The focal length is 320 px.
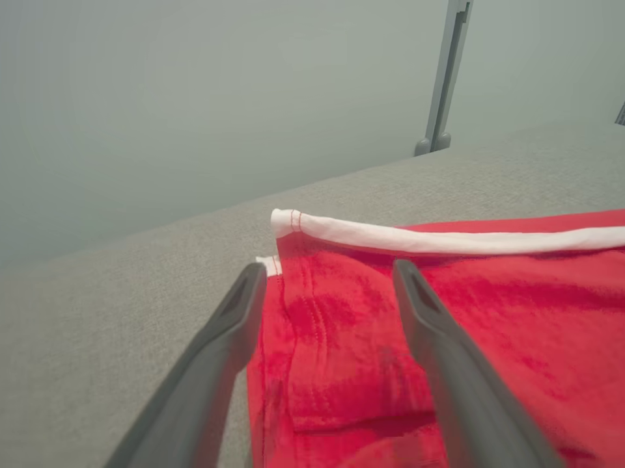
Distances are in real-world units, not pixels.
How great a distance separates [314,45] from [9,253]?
0.56 metres

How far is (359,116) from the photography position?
0.61 meters

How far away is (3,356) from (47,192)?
0.36m

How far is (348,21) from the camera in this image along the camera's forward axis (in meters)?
0.51

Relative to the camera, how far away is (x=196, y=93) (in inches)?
18.56

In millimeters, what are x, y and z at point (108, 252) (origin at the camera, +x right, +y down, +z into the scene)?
(-163, 15, 267)

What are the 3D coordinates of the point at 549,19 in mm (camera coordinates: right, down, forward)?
(550, -501, 682)

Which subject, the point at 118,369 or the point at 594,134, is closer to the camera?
the point at 118,369

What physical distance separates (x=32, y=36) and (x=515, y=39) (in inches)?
34.10

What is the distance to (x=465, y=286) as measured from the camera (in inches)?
8.07

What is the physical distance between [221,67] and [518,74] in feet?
2.32

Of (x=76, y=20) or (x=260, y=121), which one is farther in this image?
(x=260, y=121)

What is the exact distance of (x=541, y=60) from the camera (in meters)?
0.74

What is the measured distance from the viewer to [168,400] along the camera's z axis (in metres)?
0.06

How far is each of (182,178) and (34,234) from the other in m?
0.23

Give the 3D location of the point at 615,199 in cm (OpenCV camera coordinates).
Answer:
(30.3, -3.5, 29.5)

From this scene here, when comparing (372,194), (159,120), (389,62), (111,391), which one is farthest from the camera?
(389,62)

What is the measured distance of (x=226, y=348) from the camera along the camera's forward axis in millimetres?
75

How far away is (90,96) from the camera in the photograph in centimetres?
42.0

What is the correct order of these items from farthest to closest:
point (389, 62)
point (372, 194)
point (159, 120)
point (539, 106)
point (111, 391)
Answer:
point (539, 106) > point (389, 62) > point (159, 120) > point (372, 194) > point (111, 391)

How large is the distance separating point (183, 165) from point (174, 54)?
0.530ft

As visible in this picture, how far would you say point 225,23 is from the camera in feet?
1.43

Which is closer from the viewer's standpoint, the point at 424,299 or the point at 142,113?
the point at 424,299
